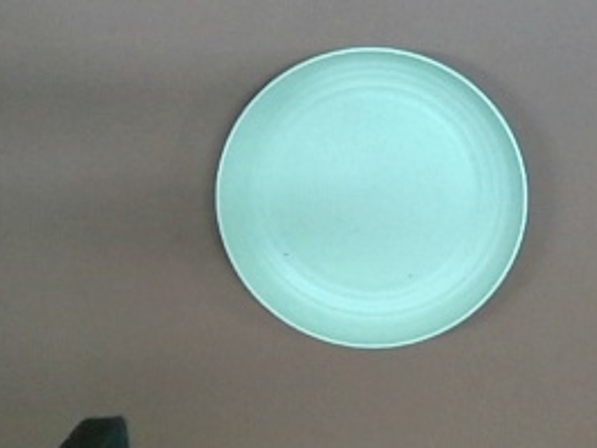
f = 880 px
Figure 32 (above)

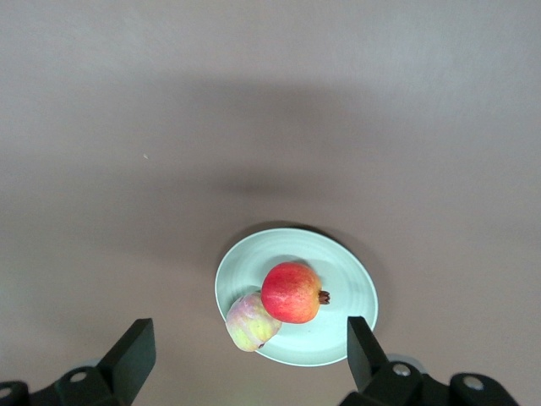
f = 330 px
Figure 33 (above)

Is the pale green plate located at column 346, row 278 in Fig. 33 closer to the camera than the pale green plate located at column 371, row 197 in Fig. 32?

Yes.

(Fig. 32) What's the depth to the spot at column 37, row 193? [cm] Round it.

Approx. 69 centimeters.

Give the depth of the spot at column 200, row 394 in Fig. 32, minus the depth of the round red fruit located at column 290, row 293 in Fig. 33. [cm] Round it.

35 centimeters.

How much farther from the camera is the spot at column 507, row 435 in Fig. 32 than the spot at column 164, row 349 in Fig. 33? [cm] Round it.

12 centimeters.

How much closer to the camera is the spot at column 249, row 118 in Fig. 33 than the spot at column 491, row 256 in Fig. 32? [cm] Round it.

24 centimeters.

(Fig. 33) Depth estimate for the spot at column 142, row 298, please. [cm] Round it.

Approx. 55 centimeters.

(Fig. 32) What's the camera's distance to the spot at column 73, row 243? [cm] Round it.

Approx. 70 centimeters.

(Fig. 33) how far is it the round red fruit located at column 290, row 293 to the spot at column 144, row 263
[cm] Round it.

Approx. 27 centimeters.

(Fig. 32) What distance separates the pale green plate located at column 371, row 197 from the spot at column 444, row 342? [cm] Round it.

Approx. 13 centimeters.

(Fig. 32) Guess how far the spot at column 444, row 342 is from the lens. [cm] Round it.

Approx. 68 centimeters.

